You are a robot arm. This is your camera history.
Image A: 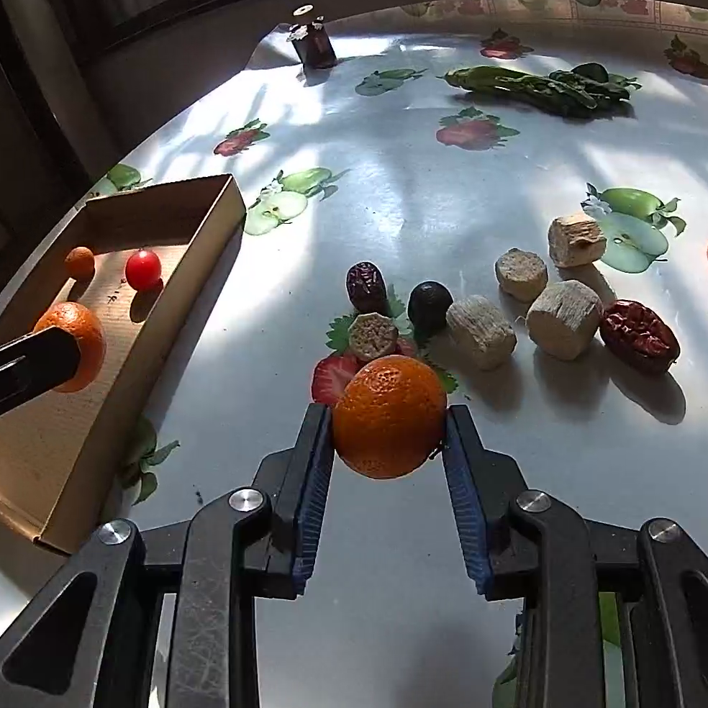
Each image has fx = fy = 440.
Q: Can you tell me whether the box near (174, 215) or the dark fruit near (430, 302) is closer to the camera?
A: The dark fruit.
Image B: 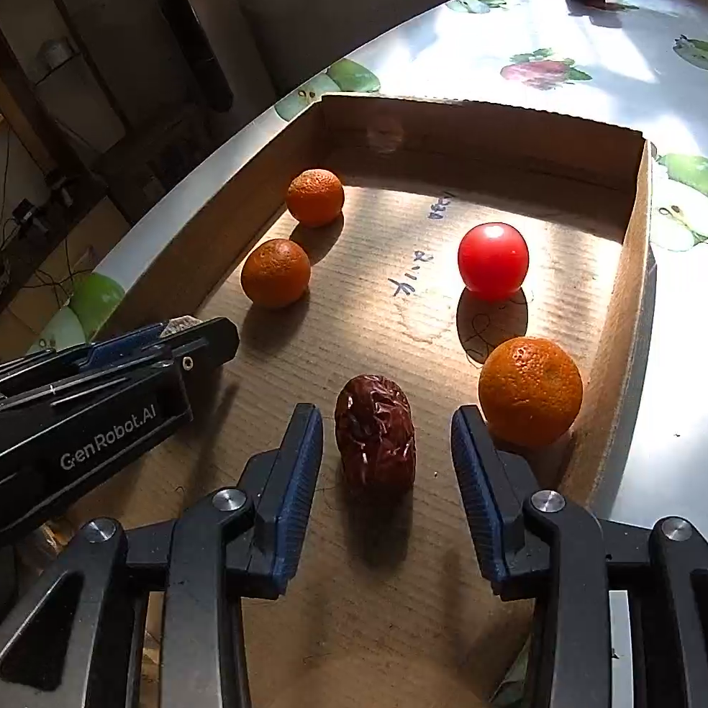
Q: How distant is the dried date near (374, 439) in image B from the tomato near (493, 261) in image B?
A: 8.1 cm.
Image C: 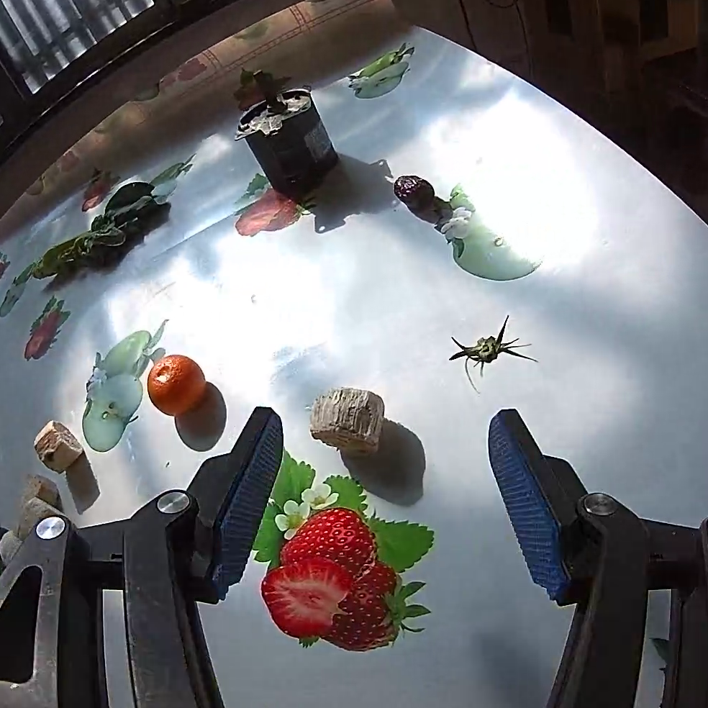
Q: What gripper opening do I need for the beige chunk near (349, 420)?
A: 2.9 cm.
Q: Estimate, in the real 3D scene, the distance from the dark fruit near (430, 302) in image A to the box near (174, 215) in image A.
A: 27.2 cm.
